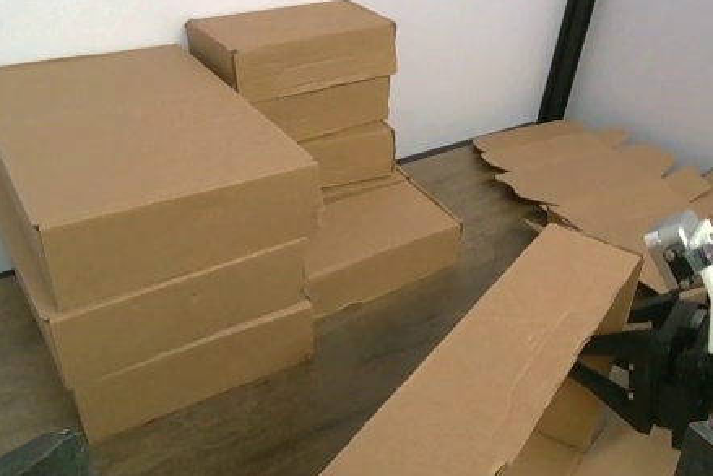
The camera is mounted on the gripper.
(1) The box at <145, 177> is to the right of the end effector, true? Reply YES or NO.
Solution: NO.
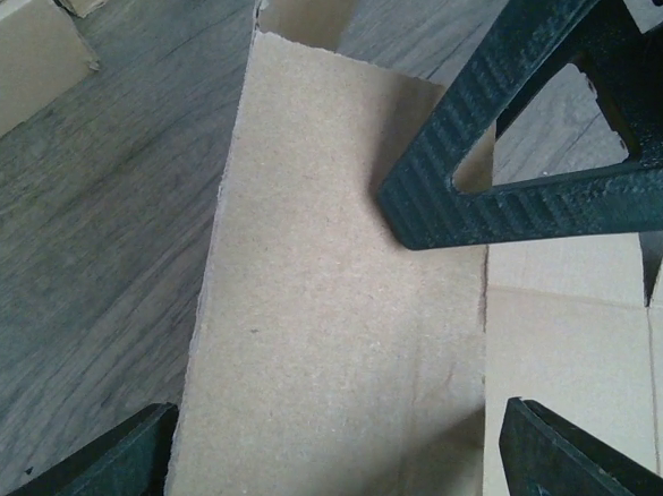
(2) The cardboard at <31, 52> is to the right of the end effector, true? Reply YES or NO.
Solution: NO.
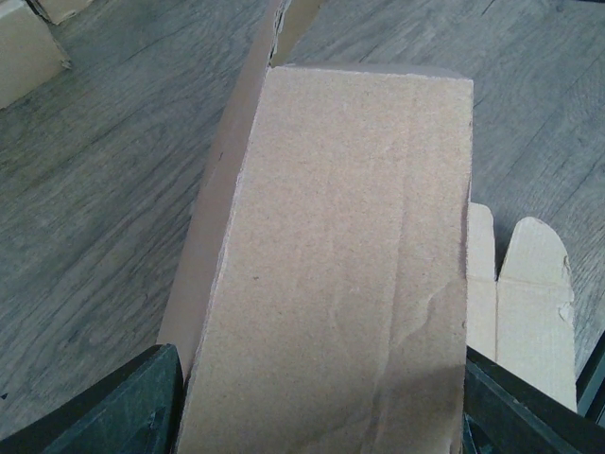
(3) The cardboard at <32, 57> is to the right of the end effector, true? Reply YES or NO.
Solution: NO.
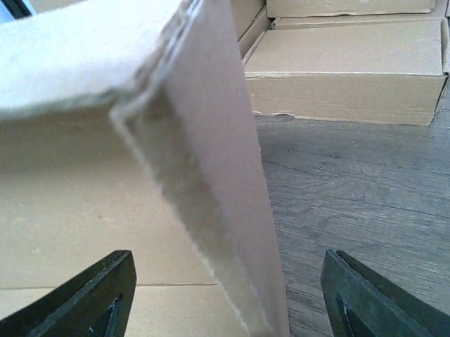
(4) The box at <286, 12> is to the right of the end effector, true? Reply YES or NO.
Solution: YES.
